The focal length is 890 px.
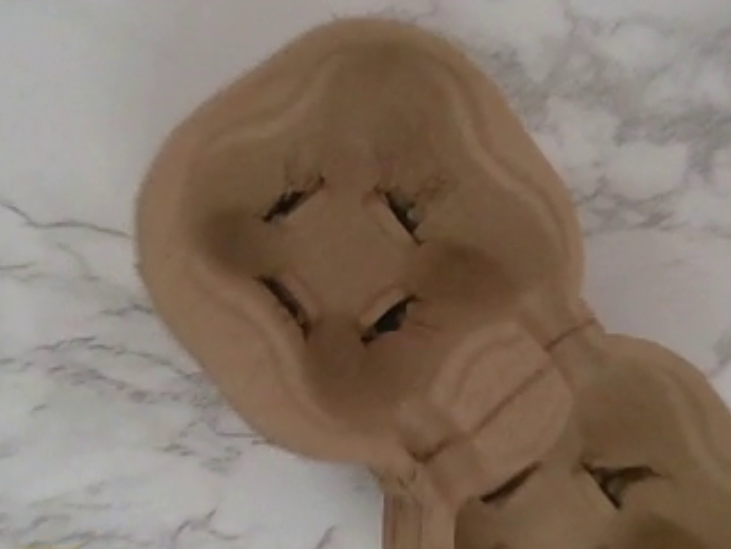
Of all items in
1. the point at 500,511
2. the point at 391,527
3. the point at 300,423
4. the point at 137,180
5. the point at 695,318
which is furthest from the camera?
the point at 695,318

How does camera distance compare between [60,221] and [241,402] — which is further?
[60,221]

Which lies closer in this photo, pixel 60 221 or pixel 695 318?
pixel 60 221

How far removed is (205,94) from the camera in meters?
0.303

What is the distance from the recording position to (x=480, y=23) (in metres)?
0.336

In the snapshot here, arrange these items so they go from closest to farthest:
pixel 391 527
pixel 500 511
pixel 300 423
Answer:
pixel 300 423 < pixel 391 527 < pixel 500 511

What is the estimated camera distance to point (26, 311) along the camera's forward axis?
0.275 metres

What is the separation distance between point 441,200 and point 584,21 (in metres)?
0.133

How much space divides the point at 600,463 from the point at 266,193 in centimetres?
13.4

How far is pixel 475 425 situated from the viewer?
9.00 inches

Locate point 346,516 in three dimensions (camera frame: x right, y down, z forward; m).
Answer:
(-0.006, 0.080, 0.291)

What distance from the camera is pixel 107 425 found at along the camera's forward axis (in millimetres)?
276

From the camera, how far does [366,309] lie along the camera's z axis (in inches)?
10.47

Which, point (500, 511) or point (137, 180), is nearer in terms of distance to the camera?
point (500, 511)

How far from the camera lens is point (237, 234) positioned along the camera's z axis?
0.252m

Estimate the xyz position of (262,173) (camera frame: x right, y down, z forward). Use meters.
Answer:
(-0.028, -0.027, 0.243)

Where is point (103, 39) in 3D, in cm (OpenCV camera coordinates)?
(-8.5, -7.6, 29.6)

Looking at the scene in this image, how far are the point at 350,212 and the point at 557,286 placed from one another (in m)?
0.066

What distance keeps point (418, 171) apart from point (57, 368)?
126 millimetres

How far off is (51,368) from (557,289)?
0.154 m

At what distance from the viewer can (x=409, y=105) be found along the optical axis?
0.245 m

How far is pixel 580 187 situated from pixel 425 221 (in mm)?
93

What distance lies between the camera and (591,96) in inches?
13.56
